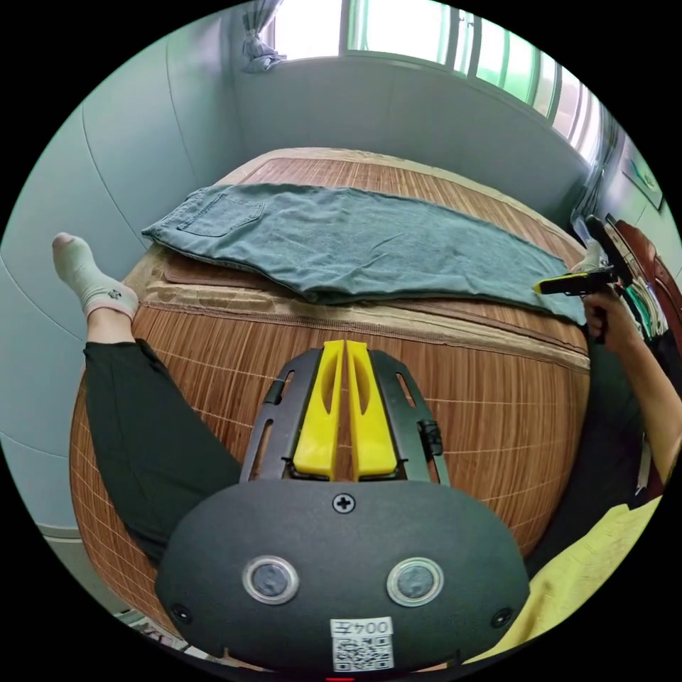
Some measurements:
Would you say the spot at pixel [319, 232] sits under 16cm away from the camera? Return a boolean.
false

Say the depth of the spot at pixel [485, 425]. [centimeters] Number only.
20.4

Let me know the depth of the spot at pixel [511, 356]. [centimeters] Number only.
22.9

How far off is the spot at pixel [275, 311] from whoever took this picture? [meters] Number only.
0.264

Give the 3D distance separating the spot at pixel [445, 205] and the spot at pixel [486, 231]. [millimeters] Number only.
139

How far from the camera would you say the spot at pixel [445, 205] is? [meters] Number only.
0.434

